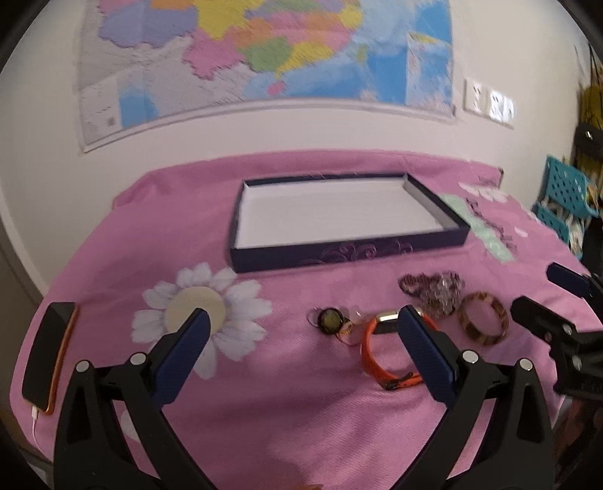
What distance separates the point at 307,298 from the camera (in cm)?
20.9

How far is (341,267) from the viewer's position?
0.240m

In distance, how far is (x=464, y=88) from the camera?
14.67 inches

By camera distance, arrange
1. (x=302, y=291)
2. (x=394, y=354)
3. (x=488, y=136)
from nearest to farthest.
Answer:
(x=394, y=354) < (x=302, y=291) < (x=488, y=136)

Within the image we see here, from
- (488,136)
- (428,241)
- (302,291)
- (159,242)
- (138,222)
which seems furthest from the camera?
(488,136)

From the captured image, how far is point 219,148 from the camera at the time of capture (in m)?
0.432

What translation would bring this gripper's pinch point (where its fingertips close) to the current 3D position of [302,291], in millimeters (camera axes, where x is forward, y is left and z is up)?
(85, 1, -11)

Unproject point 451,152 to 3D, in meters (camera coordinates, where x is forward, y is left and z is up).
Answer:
(0.477, -0.385, 0.236)

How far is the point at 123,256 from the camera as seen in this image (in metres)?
0.253

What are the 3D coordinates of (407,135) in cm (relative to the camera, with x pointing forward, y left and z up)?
(45.1, -23.9, 24.6)

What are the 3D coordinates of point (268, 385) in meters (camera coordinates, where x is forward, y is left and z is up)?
(0.141, 0.024, -0.101)

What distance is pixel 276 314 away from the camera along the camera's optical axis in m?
0.195

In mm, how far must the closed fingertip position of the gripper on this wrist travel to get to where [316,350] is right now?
60

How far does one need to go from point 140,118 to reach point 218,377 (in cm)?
51.5

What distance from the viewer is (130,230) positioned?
0.303m

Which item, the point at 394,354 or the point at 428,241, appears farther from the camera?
the point at 428,241

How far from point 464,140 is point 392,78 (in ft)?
0.873

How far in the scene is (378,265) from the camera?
0.790ft

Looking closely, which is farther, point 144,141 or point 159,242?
point 144,141

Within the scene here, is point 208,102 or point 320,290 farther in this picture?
point 208,102

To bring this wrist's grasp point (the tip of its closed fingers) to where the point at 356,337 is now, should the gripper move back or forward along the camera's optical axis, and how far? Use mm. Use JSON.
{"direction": "forward", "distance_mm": 43}

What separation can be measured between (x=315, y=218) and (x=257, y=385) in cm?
22.7

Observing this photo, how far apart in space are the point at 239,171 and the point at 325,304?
0.345m

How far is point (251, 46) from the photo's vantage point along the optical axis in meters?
0.312

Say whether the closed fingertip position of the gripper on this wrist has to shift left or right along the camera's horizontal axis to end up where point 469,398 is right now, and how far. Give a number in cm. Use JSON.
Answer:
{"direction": "right", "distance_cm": 4.9}

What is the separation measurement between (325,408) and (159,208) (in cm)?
40.2

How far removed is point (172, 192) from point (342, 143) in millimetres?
376
